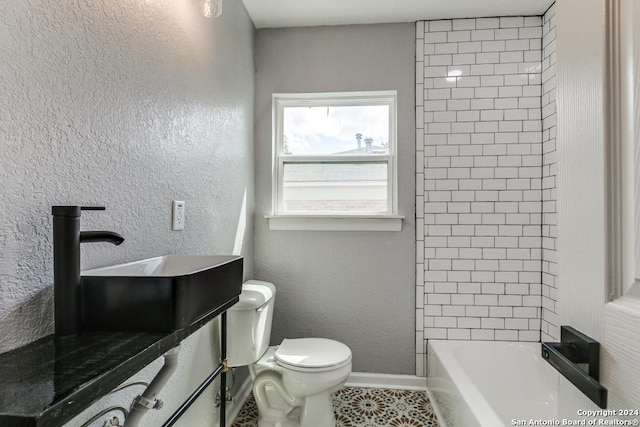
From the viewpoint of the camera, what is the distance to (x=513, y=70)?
92.4 inches

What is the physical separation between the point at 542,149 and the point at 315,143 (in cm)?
162

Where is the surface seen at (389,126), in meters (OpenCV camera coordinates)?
(0.53, -0.66, 2.50)

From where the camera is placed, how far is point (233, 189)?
79.3 inches

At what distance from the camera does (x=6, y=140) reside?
688 millimetres

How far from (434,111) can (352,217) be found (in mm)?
967

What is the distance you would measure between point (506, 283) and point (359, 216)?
1.14 m

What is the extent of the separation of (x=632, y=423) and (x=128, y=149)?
130 centimetres

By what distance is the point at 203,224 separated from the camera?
5.24ft

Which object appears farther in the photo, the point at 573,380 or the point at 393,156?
the point at 393,156

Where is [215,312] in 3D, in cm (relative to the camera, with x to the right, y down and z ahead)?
(-31, 29, 98)

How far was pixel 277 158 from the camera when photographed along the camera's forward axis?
254 cm

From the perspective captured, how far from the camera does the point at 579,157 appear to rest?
536 mm

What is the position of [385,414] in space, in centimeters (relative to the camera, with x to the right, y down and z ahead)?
(40, 123, 203)

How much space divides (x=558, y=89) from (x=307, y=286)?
2.05 metres

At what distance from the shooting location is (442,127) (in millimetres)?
2381

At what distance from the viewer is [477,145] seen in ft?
7.74

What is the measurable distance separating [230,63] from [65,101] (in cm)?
129

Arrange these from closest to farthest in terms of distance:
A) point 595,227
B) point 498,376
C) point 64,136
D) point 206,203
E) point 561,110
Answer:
point 595,227, point 561,110, point 64,136, point 206,203, point 498,376

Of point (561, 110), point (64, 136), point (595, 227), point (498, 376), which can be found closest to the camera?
point (595, 227)

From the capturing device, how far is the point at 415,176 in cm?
240

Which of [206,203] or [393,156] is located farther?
[393,156]

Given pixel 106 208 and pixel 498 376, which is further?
pixel 498 376
